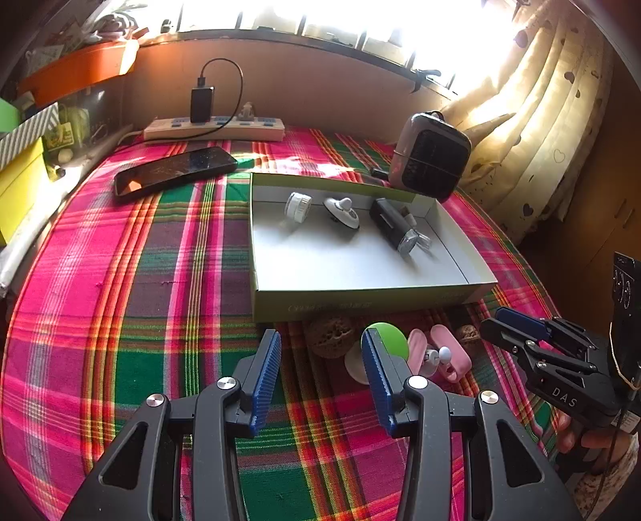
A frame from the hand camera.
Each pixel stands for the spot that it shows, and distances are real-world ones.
distance from the spot at (116, 327) to the spot at (208, 410) is roughly 0.126 metres
The spot at (246, 154) is at a depth of 0.322 metres.
Looking at the spot at (175, 219) and the spot at (205, 159), what sits nearer the lens is the spot at (175, 219).
The straight-line distance between the spot at (512, 271) and the spot at (205, 159) is 0.491 metres.
The additional distance from the camera to the spot at (456, 150), beyond the spot at (208, 410), is 0.232 metres.
Judging by eye, the spot at (116, 327) is 0.126 metres from the camera.
